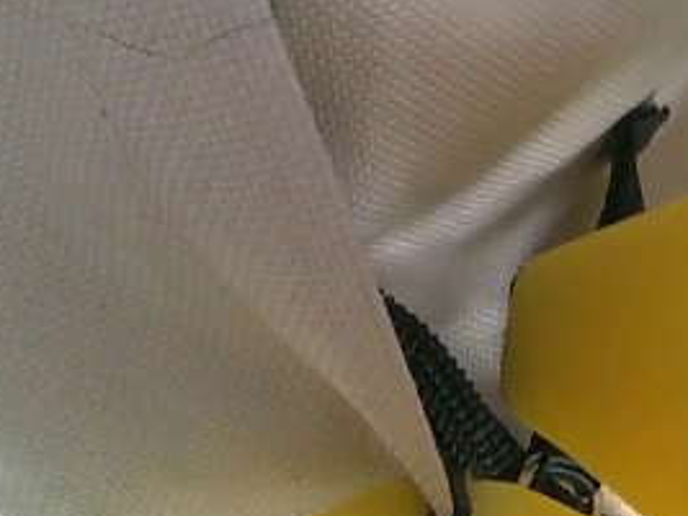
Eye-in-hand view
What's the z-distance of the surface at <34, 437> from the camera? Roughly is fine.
0.11 m
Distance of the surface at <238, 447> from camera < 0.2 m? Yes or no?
yes
